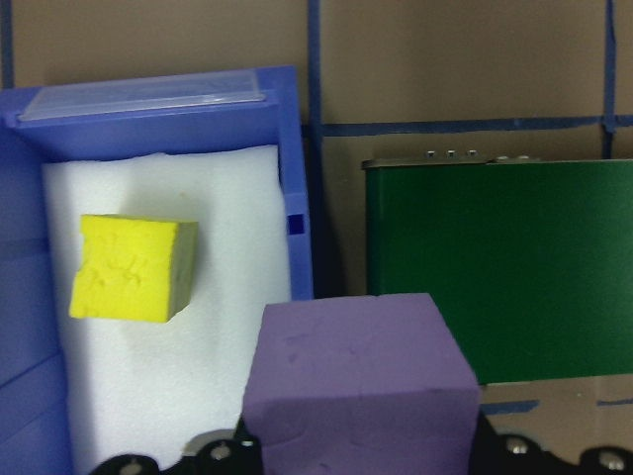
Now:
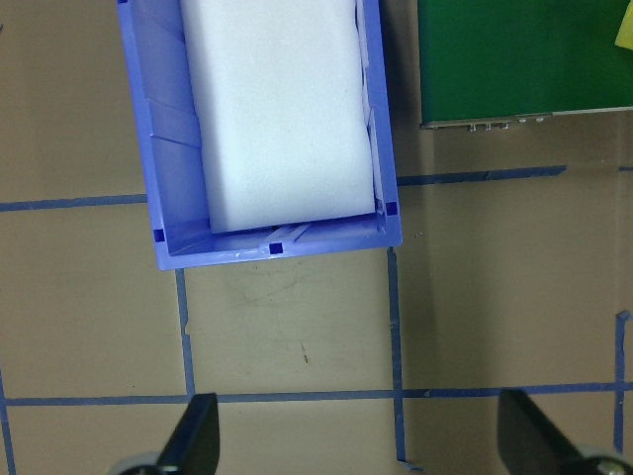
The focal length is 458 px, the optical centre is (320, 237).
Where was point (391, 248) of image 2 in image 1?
out of view
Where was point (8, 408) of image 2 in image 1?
out of view
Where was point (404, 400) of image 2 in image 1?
out of view
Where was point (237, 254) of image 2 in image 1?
out of view
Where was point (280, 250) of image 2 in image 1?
out of view
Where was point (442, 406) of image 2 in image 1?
out of view
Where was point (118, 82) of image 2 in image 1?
out of view
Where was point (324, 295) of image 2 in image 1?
out of view
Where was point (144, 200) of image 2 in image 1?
out of view
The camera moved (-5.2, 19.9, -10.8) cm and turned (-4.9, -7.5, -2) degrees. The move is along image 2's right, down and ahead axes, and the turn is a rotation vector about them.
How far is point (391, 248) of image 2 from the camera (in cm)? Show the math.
In image 1: out of view, so can't triangulate
Depth: about 51.5 cm
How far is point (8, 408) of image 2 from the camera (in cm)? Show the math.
In image 1: out of view, so can't triangulate
Depth: about 59.2 cm
